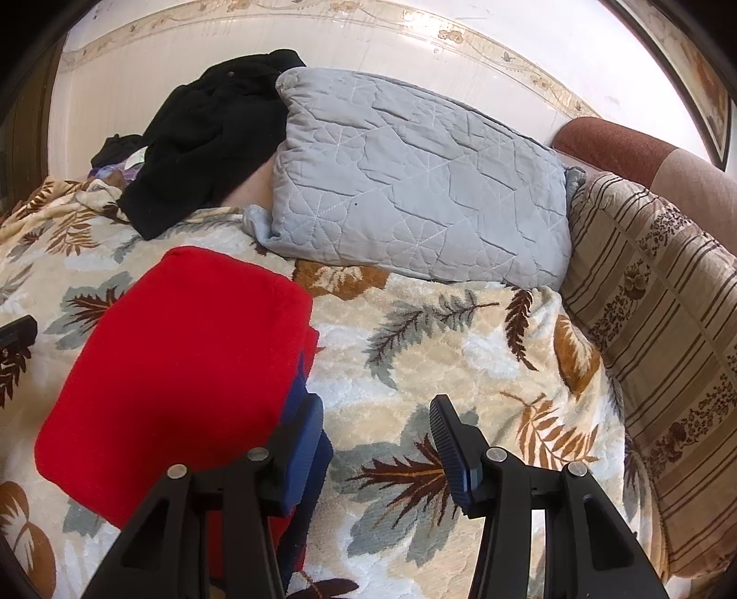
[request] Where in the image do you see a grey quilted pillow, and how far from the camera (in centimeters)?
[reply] (x=414, y=184), 35.5 centimeters
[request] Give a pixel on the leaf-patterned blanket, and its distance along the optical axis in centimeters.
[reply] (x=460, y=349), 31.1 centimeters
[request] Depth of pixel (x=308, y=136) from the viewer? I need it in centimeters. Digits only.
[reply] 32.1
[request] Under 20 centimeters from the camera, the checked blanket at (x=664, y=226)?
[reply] not in frame
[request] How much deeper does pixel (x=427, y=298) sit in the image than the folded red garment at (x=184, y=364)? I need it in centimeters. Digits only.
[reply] 19.8
